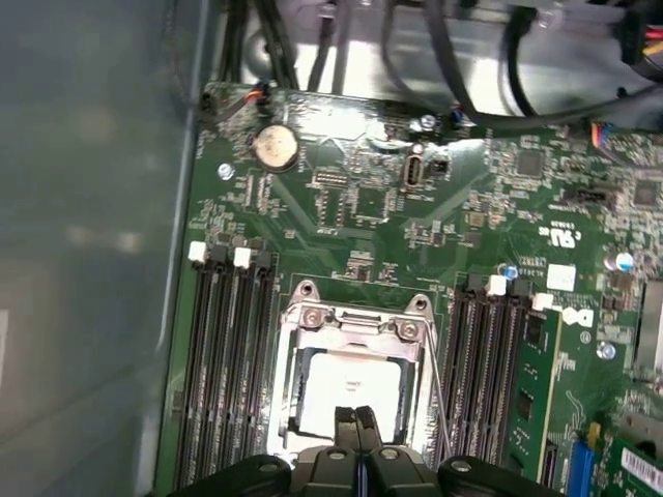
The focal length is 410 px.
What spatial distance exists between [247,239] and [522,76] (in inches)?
6.49

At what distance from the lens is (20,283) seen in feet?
0.33

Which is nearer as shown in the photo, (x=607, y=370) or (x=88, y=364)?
(x=88, y=364)

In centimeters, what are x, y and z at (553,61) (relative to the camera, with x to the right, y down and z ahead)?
(11.6, -10.0, 21.1)

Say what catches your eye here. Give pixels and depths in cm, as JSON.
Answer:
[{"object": "cpu cover", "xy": [352, 324], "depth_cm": 19.4}]

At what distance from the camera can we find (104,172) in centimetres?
13.3

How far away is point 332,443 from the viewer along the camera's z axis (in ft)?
0.63

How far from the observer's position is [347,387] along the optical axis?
0.19m

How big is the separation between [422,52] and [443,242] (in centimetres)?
10.1

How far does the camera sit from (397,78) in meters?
0.21

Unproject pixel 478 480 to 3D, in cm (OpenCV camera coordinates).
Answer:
(3.5, 5.5, 9.7)

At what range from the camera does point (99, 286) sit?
13.8 centimetres

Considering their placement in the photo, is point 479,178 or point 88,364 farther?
point 479,178

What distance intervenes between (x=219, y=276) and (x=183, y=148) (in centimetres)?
6.3

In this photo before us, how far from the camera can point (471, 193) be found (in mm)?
199

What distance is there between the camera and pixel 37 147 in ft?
0.34

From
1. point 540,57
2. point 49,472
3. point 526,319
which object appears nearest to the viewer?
point 49,472

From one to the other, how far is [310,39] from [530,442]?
22.2cm
